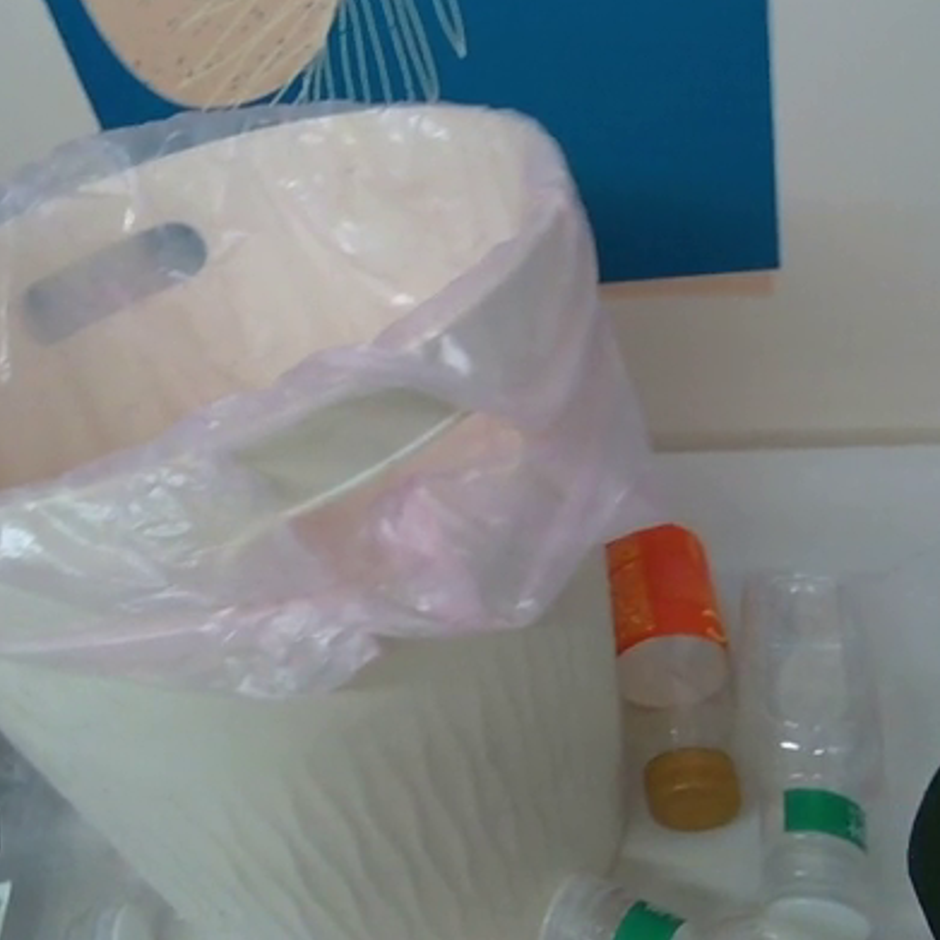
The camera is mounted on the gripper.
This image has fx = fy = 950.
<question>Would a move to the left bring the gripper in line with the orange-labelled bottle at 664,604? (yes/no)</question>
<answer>No.</answer>
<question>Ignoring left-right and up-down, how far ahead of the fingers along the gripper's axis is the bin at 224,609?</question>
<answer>107 mm.</answer>
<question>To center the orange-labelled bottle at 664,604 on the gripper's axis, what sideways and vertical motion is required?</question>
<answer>104 mm to the right, 192 mm down.</answer>
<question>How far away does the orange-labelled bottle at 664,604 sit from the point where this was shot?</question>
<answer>453 mm.</answer>
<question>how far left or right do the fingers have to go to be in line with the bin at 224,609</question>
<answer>51 mm to the left.</answer>
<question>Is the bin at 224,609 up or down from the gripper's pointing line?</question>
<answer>Down.</answer>
